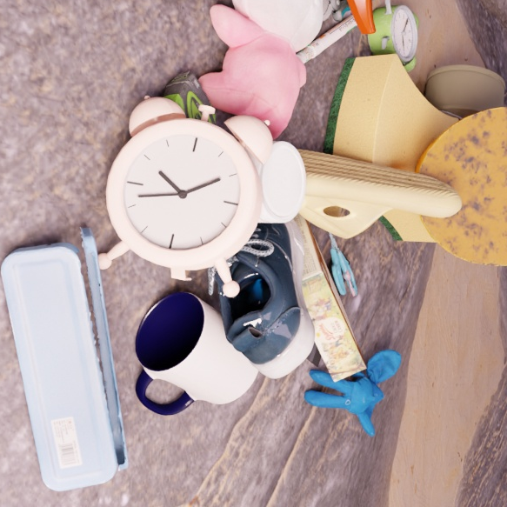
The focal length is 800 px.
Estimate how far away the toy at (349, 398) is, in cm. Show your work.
Edge pixels: (398, 352), (367, 434)
Actual size ≈ 11.5 cm
Size in the image = √((398 - 367)² + (434 - 352)²) = 88 px
Depth = focal length × actual size / size in the image = 800 × 11.5 / 88 = 104.5 cm
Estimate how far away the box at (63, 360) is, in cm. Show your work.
Edge pixels: (45, 244), (90, 486)
Actual size ≈ 20.7 cm
Size in the image = √((90 - 45)² + (486 - 244)²) = 246 px
Depth = focal length × actual size / size in the image = 800 × 20.7 / 246 = 67.3 cm
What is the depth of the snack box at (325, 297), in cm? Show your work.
Edge pixels: (293, 220), (352, 376)
Actual size ≈ 18.9 cm
Size in the image = √((352 - 293)² + (376 - 220)²) = 167 px
Depth = focal length × actual size / size in the image = 800 × 18.9 / 167 = 90.5 cm
